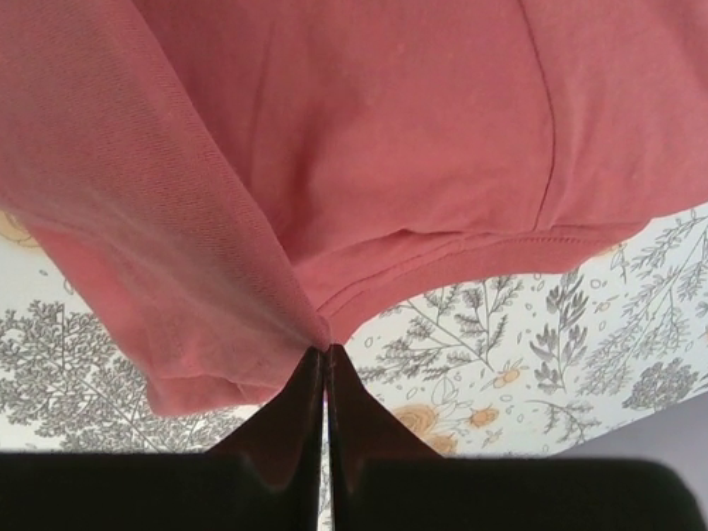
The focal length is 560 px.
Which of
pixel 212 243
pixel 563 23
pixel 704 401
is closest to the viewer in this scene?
pixel 212 243

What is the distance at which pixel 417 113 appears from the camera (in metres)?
0.207

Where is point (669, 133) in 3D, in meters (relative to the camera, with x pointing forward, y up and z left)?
(0.241, 0.056, -0.134)

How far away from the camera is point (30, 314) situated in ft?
0.721

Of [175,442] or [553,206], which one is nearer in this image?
[553,206]

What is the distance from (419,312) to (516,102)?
11.5 centimetres

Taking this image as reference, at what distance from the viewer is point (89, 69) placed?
13.3 centimetres

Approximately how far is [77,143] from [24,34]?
0.092 feet

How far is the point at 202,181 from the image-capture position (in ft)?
0.433

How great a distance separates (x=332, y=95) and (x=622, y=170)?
13.5 centimetres

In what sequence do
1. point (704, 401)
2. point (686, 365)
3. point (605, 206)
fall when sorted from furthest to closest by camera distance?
point (704, 401), point (686, 365), point (605, 206)

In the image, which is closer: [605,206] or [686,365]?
[605,206]

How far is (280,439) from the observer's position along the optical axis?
0.256 feet

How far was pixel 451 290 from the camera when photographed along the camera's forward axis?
0.926ft

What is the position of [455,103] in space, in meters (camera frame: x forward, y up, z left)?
(0.210, 0.060, -0.038)

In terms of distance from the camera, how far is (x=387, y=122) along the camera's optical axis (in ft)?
0.672

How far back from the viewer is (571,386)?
0.368 metres

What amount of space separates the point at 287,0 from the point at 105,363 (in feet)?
0.570

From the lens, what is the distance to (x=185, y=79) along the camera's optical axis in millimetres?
182

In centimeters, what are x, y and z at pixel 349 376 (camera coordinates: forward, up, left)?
(11.0, -2.2, 0.1)

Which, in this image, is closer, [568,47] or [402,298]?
[568,47]

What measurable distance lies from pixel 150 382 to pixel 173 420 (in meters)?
0.048

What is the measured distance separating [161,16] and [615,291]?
27.3 cm
